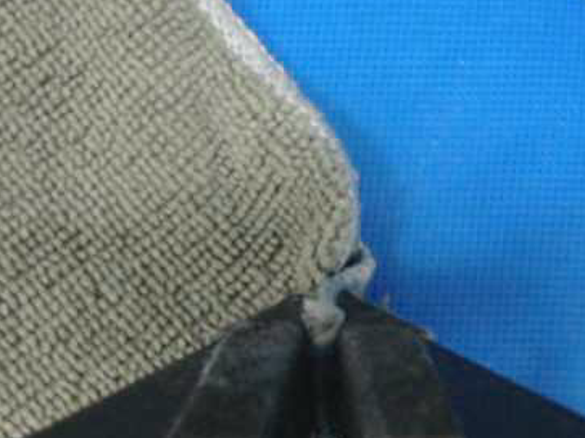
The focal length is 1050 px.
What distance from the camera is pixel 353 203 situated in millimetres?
168

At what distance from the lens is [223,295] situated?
0.170 metres

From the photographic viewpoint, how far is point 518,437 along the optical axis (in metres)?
0.092

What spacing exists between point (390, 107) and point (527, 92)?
23mm

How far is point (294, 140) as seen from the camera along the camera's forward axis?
0.172 m

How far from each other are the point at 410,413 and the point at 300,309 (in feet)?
0.153

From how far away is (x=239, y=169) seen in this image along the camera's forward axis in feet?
0.565

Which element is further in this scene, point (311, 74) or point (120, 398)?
point (311, 74)

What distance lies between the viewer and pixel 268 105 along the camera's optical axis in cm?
17.4

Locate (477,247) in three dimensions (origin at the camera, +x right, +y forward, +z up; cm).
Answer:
(3.1, 17.4, -0.5)

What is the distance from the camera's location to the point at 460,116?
0.176m

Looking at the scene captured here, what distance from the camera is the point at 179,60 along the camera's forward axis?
0.177 metres

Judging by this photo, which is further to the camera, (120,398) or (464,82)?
(464,82)

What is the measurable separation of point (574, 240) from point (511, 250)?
0.035 ft

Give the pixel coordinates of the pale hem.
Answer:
(350, 276)

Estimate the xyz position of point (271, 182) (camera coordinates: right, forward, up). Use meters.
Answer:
(-0.003, 0.171, 0.006)
